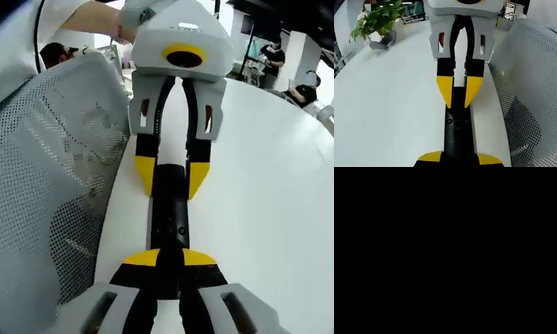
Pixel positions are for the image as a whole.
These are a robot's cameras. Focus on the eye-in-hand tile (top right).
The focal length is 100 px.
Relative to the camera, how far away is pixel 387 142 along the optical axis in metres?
0.129

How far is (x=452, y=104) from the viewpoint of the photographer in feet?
0.548

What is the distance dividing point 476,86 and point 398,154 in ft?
0.504

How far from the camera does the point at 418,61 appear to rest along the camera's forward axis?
30.0cm

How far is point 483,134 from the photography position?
0.411ft

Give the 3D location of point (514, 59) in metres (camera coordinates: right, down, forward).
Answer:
(0.141, -0.057, 0.179)

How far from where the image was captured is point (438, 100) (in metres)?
0.181

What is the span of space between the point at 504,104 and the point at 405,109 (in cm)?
18.6

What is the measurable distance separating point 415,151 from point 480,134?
97 mm

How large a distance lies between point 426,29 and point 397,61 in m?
0.478

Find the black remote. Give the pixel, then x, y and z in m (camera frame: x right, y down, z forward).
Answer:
(459, 137), at (0.017, 0.071, 0.123)

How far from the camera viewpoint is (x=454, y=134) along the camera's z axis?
128 mm

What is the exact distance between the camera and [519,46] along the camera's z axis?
0.169 metres

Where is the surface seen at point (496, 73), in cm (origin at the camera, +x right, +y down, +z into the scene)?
(11.7, -2.6, 22.0)

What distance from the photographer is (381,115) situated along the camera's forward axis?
170 mm

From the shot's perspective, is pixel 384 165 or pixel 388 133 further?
pixel 388 133

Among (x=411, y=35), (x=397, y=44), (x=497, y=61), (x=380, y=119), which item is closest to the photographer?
(x=380, y=119)

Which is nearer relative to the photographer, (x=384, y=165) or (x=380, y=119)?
(x=384, y=165)
